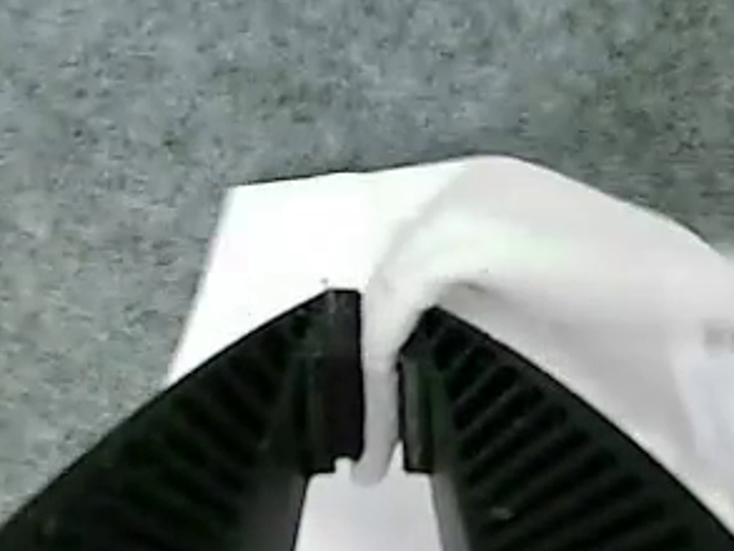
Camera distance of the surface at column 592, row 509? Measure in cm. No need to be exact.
Approx. 10 cm

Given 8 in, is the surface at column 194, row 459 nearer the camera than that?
Yes

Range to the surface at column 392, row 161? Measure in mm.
Approx. 181 mm

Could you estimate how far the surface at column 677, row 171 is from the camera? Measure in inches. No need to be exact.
Approx. 7 in

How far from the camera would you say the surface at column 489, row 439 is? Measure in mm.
Approx. 107 mm

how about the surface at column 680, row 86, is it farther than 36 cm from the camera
No

